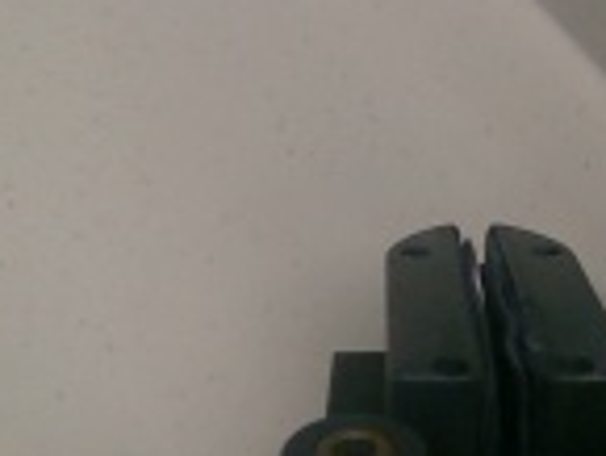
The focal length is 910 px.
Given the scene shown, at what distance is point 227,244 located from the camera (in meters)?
0.121

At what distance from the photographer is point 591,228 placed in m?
0.114

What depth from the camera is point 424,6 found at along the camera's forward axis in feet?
0.428

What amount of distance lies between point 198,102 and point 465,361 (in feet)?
0.222

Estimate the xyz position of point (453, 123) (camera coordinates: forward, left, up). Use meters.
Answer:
(0.123, -0.021, 0.014)

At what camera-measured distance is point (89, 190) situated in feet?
0.415

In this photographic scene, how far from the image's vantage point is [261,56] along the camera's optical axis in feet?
0.430

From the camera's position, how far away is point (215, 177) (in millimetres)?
125

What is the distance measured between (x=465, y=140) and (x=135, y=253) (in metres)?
0.046

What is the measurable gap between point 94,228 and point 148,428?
0.093ft

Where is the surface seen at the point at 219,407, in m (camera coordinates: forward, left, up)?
(0.112, 0.010, -0.022)

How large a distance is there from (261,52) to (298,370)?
0.047 meters

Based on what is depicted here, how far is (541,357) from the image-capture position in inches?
2.94

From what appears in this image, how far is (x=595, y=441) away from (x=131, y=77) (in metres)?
0.086

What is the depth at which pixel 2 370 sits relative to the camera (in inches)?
4.65

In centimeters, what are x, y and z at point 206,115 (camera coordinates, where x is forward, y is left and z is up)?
(12.9, 1.3, 1.6)

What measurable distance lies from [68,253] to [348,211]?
0.037 m

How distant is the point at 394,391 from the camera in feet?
0.243
